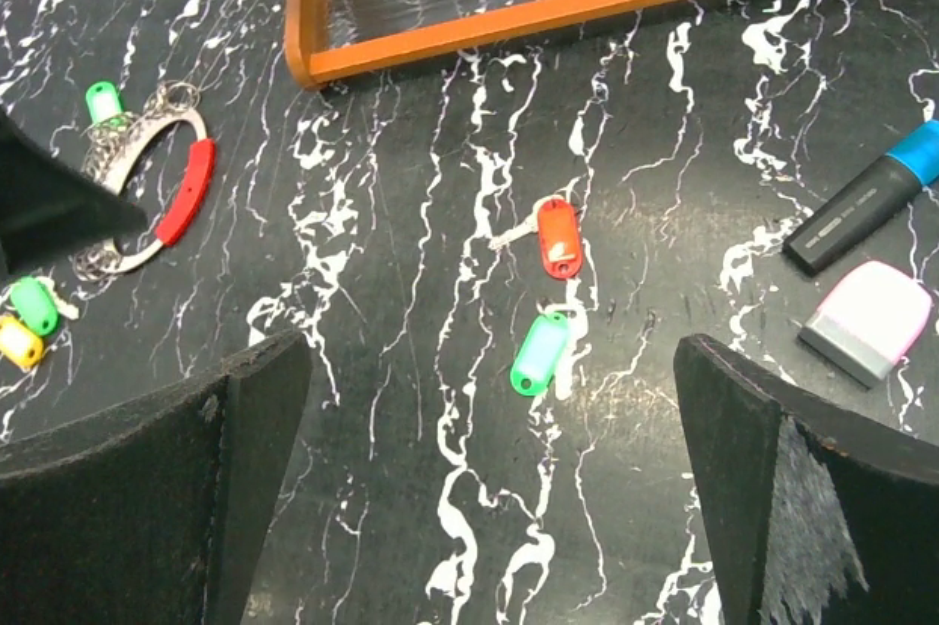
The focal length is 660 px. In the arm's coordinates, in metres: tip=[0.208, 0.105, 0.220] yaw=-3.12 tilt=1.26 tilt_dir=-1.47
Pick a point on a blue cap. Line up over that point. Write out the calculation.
Blue cap: pixel (929, 150)
Where the gripper would land: (600, 449)
Offset right in the picture ~ 0.183 m
Offset up in the picture ~ 0.143 m
Picture right, in the arm's axes = (cos(yaw), sin(yaw)) = (cos(-3.12), sin(-3.12)) = (-1.000, -0.022)
Picture up, in the arm's axes = (-sin(yaw), cos(yaw)) = (0.022, -1.000)
Move = offset right * picture right + offset up * picture up = 0.183 * (-1.000, -0.022) + 0.143 * (0.022, -1.000) = (-0.180, -0.147) m
Target = tip + move = (0.208, 0.105) + (-0.180, -0.147) = (0.028, -0.042) m
Distance to move = sqrt((-0.180)**2 + (-0.147)**2) = 0.232 m
Lined up before moving (within 0.02 m)? 0.232 >= 0.02, so no
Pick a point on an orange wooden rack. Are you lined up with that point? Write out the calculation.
Orange wooden rack: pixel (440, 36)
Where the gripper would land: (600, 449)
Offset right in the picture ~ -0.086 m
Offset up in the picture ~ 0.261 m
Picture right, in the arm's axes = (cos(yaw), sin(yaw)) = (cos(-3.12), sin(-3.12)) = (-1.000, -0.022)
Picture up, in the arm's axes = (-sin(yaw), cos(yaw)) = (0.022, -1.000)
Move = offset right * picture right + offset up * picture up = -0.086 * (-1.000, -0.022) + 0.261 * (0.022, -1.000) = (0.092, -0.259) m
Target = tip + move = (0.208, 0.105) + (0.092, -0.259) = (0.300, -0.154) m
Distance to move = sqrt(0.092**2 + (-0.259)**2) = 0.275 m
Lined up (within 0.02 m)? 0.275 >= 0.02, so no
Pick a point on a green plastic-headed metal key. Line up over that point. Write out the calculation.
Green plastic-headed metal key: pixel (547, 338)
Where the gripper would land: (600, 449)
Offset right in the picture ~ -0.026 m
Offset up in the picture ~ 0.060 m
Picture right, in the arm's axes = (cos(yaw), sin(yaw)) = (cos(-3.12), sin(-3.12)) = (-1.000, -0.022)
Picture up, in the arm's axes = (-sin(yaw), cos(yaw)) = (0.022, -1.000)
Move = offset right * picture right + offset up * picture up = -0.026 * (-1.000, -0.022) + 0.060 * (0.022, -1.000) = (0.027, -0.059) m
Target = tip + move = (0.208, 0.105) + (0.027, -0.059) = (0.235, 0.046) m
Distance to move = sqrt(0.027**2 + (-0.059)**2) = 0.065 m
Lined up before moving (within 0.02 m)? 0.065 >= 0.02, so no
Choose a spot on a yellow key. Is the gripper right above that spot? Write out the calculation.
Yellow key: pixel (12, 338)
Where the gripper would land: (600, 449)
Offset right in the picture ~ -0.392 m
Offset up in the picture ~ 0.084 m
Picture right, in the arm's axes = (cos(yaw), sin(yaw)) = (cos(-3.12), sin(-3.12)) = (-1.000, -0.022)
Picture up, in the arm's axes = (-sin(yaw), cos(yaw)) = (0.022, -1.000)
Move = offset right * picture right + offset up * picture up = -0.392 * (-1.000, -0.022) + 0.084 * (0.022, -1.000) = (0.394, -0.075) m
Target = tip + move = (0.208, 0.105) + (0.394, -0.075) = (0.602, 0.030) m
Distance to move = sqrt(0.394**2 + (-0.075)**2) = 0.401 m
Lined up (within 0.02 m)? 0.401 >= 0.02, so no
